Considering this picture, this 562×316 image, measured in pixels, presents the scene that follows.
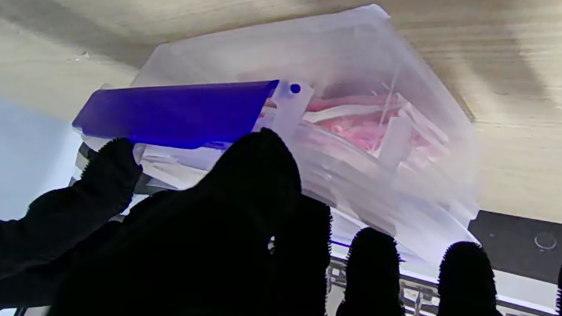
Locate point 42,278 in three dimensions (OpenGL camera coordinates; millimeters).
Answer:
(-106, -54, -209)

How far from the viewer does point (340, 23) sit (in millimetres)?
164

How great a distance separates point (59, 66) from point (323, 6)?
301 mm

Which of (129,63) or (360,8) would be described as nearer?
(360,8)

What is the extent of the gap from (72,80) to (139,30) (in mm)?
205

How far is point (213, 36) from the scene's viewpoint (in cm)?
21.6

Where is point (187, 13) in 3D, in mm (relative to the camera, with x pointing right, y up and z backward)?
(-43, 68, -208)

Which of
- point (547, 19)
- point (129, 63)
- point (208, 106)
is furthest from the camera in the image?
point (129, 63)

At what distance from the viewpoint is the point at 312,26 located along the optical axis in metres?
0.17

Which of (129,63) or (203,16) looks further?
(129,63)

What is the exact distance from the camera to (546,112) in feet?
0.60

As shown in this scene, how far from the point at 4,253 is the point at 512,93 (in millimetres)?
219

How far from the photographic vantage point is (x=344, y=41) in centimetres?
16.6

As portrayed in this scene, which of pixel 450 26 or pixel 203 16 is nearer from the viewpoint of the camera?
pixel 450 26

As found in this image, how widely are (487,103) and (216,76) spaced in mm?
134

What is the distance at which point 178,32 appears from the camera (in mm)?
235

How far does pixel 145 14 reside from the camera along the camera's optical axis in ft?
0.74

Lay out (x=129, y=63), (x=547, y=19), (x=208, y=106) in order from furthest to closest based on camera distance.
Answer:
(x=129, y=63) → (x=208, y=106) → (x=547, y=19)

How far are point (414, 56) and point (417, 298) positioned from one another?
0.41 metres

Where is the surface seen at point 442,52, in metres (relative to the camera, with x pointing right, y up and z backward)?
(0.065, 0.042, -0.164)

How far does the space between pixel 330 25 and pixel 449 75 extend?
58mm

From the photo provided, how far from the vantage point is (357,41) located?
16.3cm

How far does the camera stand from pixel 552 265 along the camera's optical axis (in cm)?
42.4
